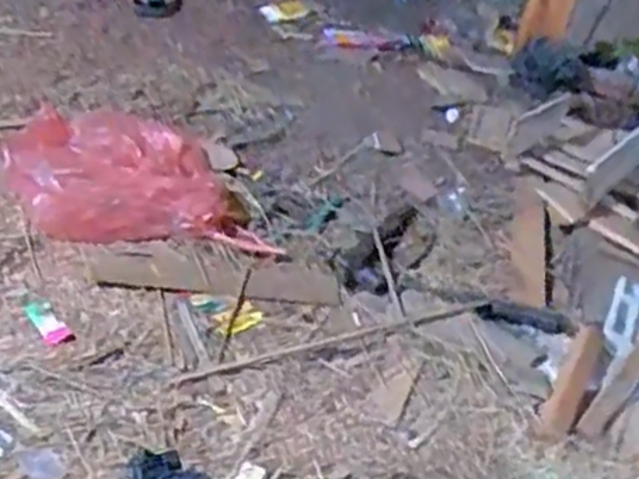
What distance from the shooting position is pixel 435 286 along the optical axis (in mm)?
1334

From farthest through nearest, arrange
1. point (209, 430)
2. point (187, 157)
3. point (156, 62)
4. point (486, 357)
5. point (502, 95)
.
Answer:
point (502, 95) > point (156, 62) > point (187, 157) > point (486, 357) > point (209, 430)

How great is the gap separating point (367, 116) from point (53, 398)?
2.857 ft

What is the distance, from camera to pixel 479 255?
142.7cm

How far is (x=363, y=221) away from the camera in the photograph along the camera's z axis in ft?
4.67

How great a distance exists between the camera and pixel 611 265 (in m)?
1.39

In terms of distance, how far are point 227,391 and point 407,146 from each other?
0.66 meters

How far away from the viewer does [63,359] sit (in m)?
1.12

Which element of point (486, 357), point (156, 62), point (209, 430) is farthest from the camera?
point (156, 62)

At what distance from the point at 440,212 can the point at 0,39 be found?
0.85 meters

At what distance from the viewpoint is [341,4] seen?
2.17 meters

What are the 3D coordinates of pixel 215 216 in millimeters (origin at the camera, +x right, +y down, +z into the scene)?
(-163, -36, 1331)

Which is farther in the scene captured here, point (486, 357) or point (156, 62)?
point (156, 62)

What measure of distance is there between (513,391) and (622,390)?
0.15 m

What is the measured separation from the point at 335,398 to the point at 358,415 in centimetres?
3.8

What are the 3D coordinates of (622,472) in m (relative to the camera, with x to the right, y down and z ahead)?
(0.383, 0.294, 1.074)

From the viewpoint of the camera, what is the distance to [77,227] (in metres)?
1.27

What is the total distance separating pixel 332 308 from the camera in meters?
1.26

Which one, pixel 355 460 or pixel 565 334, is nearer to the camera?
pixel 355 460

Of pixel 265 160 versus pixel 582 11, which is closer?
pixel 265 160

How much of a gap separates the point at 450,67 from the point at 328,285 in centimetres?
74.6

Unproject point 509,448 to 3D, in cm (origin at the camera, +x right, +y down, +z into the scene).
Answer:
(24.9, 27.5, 111.8)

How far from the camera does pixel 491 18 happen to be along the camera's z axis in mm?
2128
